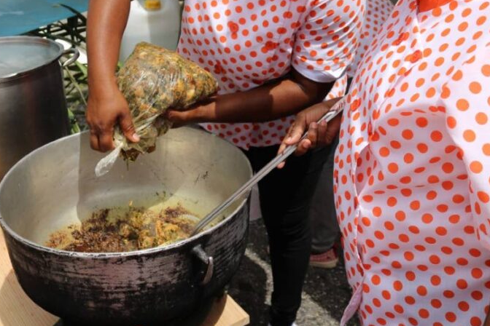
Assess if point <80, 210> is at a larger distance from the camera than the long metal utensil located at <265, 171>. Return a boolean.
true
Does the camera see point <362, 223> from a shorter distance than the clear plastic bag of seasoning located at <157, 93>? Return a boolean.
true
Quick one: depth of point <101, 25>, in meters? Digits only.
1.989
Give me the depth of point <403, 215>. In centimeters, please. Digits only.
155.0
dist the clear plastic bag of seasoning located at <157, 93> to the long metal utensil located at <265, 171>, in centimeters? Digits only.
30.8
